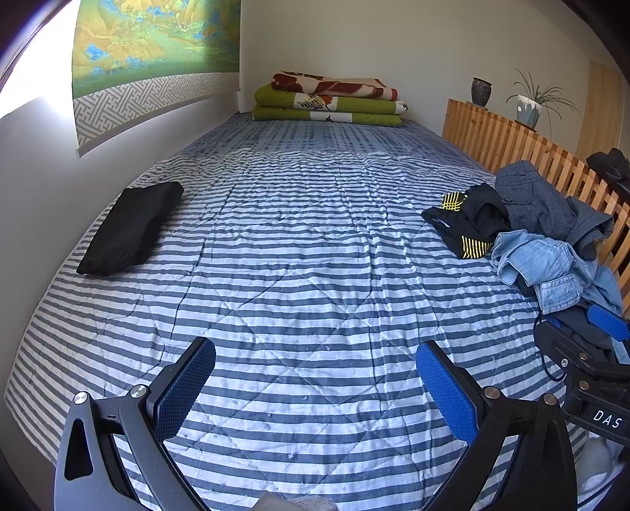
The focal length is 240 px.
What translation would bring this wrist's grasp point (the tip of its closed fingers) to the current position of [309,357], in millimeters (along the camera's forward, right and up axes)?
(123, -8, -66)

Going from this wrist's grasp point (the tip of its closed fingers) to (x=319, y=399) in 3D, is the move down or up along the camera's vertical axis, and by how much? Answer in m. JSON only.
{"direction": "down", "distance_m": 0.099}

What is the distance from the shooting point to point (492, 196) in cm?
40.1

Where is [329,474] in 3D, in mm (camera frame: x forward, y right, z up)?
(162, 11, -193)

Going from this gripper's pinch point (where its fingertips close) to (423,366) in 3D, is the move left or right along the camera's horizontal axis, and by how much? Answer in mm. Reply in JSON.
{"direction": "right", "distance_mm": 53}

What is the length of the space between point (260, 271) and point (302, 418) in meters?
0.21

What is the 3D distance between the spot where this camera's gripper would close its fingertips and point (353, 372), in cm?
14.2

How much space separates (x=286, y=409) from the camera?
0.691ft

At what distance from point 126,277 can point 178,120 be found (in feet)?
2.72

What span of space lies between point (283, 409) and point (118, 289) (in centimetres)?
33.1

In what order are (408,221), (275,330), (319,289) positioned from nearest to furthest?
(275,330) < (319,289) < (408,221)

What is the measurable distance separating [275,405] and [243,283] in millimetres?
175

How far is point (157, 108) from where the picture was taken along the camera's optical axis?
0.59 m

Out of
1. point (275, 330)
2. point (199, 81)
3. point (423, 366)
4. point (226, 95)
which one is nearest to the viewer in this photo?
point (423, 366)

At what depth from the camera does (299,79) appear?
3.489ft

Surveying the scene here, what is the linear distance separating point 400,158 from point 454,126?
0.82 m

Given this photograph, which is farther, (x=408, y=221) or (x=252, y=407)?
(x=408, y=221)

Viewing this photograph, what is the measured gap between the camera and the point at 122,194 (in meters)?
0.43

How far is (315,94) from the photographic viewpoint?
1.12 metres

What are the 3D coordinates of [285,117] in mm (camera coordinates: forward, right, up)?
(1218, -184, 875)

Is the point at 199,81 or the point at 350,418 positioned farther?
the point at 199,81

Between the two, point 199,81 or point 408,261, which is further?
point 199,81

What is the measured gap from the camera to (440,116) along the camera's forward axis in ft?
4.83

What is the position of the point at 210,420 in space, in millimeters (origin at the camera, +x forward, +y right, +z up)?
(193, -109, -157)

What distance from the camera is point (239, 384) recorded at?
0.741ft

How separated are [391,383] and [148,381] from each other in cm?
28.2

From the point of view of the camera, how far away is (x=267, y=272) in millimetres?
344
